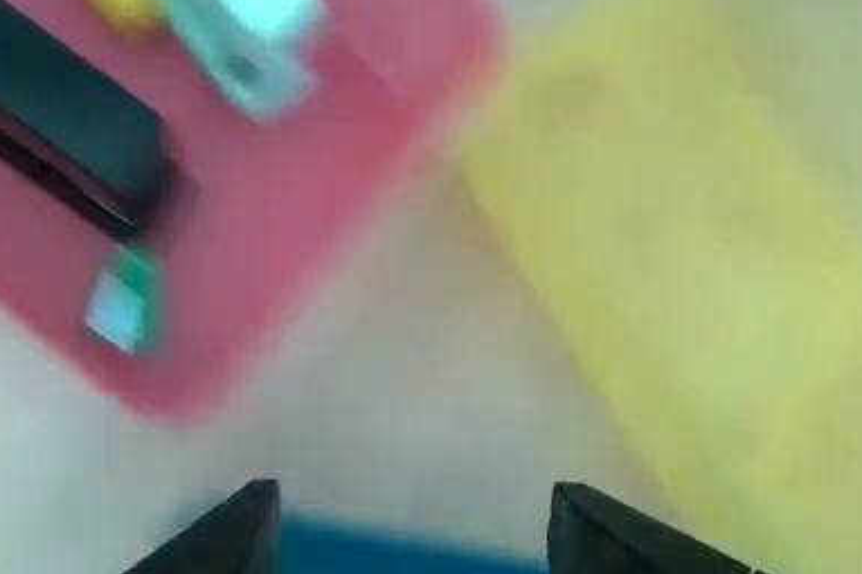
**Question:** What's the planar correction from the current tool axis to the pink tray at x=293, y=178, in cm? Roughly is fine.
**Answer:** 3 cm left / 3 cm up.

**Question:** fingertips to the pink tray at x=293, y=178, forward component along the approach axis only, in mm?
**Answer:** About 212 mm.

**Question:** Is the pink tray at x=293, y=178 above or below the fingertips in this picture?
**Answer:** Above.

